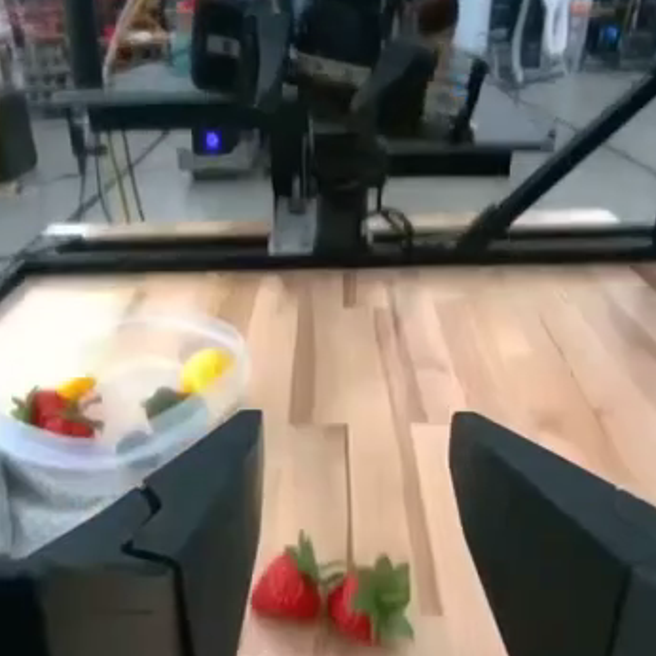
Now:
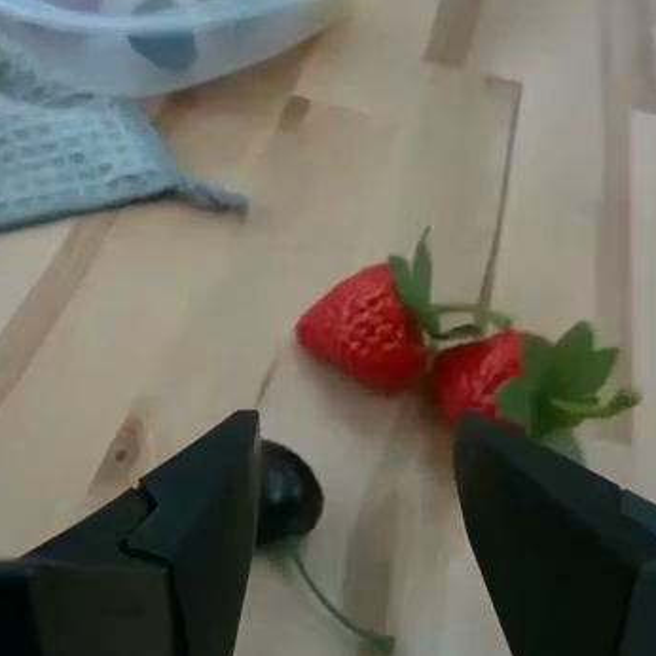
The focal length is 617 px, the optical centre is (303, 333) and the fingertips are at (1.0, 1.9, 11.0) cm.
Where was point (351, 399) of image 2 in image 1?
[288, 634]
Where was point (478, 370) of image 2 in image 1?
[344, 596]
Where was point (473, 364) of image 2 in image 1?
[342, 594]
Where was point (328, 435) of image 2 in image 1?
out of view
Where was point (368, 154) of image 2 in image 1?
[267, 491]
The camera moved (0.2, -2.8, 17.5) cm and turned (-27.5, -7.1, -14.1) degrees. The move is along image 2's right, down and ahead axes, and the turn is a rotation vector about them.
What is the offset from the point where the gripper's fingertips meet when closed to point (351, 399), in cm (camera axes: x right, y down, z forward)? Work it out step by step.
Match in image 1: (288, 634)
Lens distortion: small
Corrected for the turn = (288, 634) rotated by (27.5, 7.1, 14.1) degrees = (332, 317)
Shift in y = 317 - 399 = -82 px
Pixels from centre = 317 - 333 = -16 px
Depth = (focal length · move down - pixels from centre · move ahead) / shift = (617 · (-2.8) - (-16) · 17.5) / (-82) = (-1727.6 - (-280)) / (-82) = -1447.6 / (-82) = 17.7 cm
Right of the camera = (x - centre x) · depth / focal length = (351 - 303) · 17.7 / 617 = 1.4 cm
Down from the camera = (y - centre y) · depth / focal length = (399 - 333) · 17.7 / 617 = 1.9 cm
Offset = (right, down, depth) - fingertips = (1.4, 1.9, 17.7) - (1.0, 1.9, 11.0) = (0.4, 0.0, 6.7) cm
Between the fingers? no
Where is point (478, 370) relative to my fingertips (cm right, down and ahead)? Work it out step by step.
Match in image 1: (344, 596)
Lens distortion: small
Corrected for the turn = (344, 596) rotated by (27.5, 7.1, 14.1) degrees = (390, 300)
Shift in x = 390 - 478 = -88 px
Pixels from centre = 390 - 303 = 87 px
Depth = (focal length · move right - pixels from centre · move ahead) / shift = (617 · 0.2 - 87 · 17.5) / (-88) = (123.4 - 1522.5) / (-88) = -1399.1 / (-88) = 15.9 cm
Right of the camera = (x - centre x) · depth / focal length = (478 - 303) · 15.9 / 617 = 4.5 cm
Down from the camera = (y - centre y) · depth / focal length = (370 - 333) · 15.9 / 617 = 1.0 cm
Offset = (right, down, depth) - fingertips = (4.5, 1.0, 15.9) - (1.0, 1.9, 11.0) = (3.5, -0.9, 4.9) cm
Between the fingers? no
